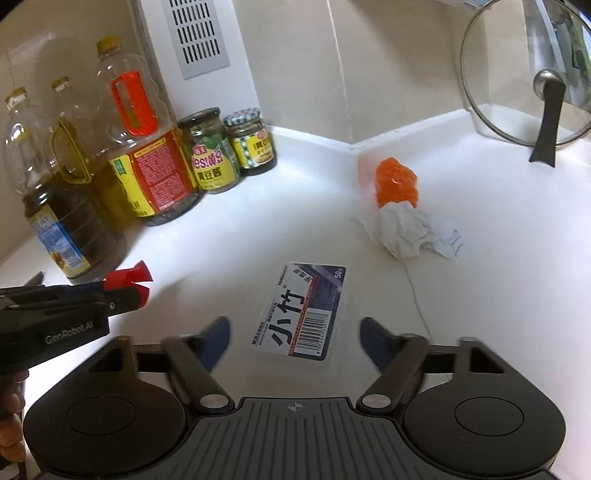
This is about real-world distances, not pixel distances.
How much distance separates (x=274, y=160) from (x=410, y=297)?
0.325m

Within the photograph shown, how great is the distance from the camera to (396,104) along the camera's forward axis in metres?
0.301

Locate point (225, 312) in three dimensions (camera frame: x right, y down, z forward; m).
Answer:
(-0.056, 0.048, 0.227)

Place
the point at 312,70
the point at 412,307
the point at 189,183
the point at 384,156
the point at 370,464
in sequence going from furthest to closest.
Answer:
1. the point at 189,183
2. the point at 384,156
3. the point at 312,70
4. the point at 412,307
5. the point at 370,464

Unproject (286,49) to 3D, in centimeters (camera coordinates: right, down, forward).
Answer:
(-0.6, -27.0, 28.7)

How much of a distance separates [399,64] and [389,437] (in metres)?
0.379

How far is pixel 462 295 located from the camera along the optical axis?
0.611 feet

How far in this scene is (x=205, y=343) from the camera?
10.1cm

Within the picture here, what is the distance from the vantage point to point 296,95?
331 millimetres

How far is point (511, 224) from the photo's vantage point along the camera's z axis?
0.755 ft

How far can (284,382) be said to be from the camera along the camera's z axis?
171mm

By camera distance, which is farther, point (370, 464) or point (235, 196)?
point (235, 196)

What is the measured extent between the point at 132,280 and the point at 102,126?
249mm

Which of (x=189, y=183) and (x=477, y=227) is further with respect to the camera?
(x=189, y=183)

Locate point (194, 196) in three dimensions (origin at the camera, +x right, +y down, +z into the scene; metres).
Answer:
(-0.146, -0.089, 0.389)

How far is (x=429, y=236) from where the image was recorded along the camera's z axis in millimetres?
209

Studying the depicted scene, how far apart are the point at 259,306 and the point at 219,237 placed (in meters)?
0.122

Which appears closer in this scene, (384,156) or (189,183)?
(384,156)

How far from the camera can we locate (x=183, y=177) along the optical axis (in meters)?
0.364

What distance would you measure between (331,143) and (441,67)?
0.800 ft

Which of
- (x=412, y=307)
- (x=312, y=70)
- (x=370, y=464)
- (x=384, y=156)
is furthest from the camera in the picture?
(x=384, y=156)

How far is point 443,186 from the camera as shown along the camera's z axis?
305mm

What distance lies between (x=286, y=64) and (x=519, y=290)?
0.375m
